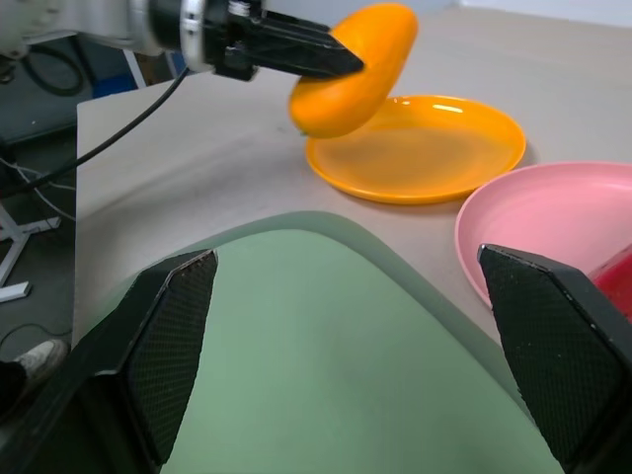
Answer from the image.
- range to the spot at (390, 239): 279 millimetres
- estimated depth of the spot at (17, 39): 242 millimetres
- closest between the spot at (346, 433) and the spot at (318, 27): the spot at (346, 433)
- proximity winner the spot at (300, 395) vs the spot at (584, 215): the spot at (300, 395)
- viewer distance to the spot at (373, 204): 314 millimetres
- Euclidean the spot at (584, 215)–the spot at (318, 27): 219 millimetres
